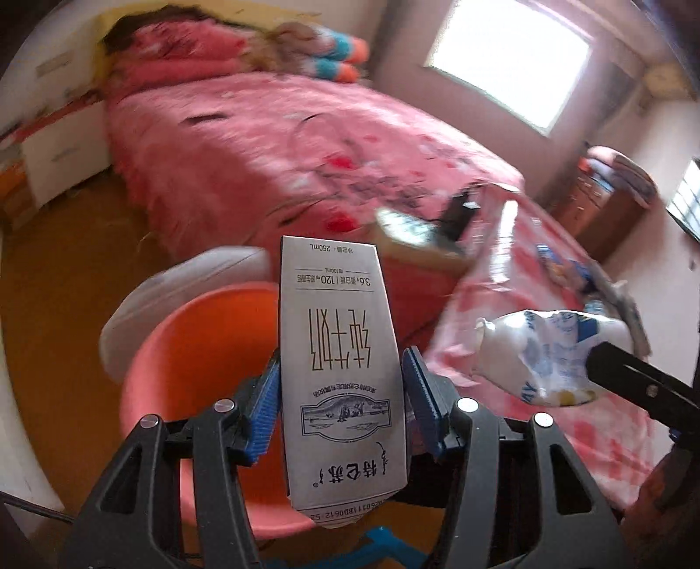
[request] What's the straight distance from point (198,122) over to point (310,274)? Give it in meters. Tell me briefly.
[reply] Just about 0.696 metres.
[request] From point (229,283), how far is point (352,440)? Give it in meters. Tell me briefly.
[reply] I'd say 0.261 metres.
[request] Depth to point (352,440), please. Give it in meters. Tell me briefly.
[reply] 0.092 metres from the camera.
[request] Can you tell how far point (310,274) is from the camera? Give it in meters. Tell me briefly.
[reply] Point (310,274) sits about 0.126 metres away.
